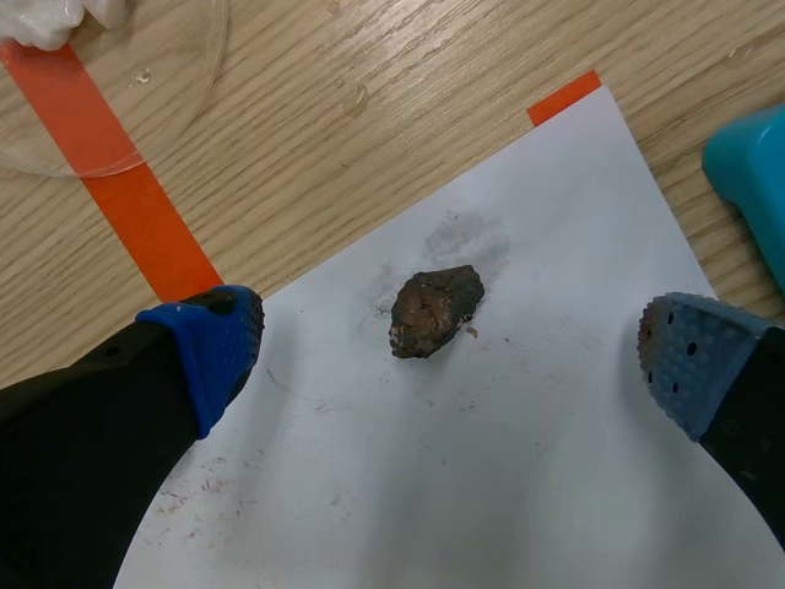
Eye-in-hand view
1.4 inches of clearance, enough for the brown mineral? Answer: Yep
Estimate, in the real 3D scene, the distance from the white sheet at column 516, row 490 to the brown mineral at column 436, row 311. Answer in inches. Just the number. Answer: 2.5
Could you figure out which of the white sheet and the brown mineral is farther away? Answer: white sheet
What's the distance to the bench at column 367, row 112 from the camera position in inches? Just the number. Answer: 5.1
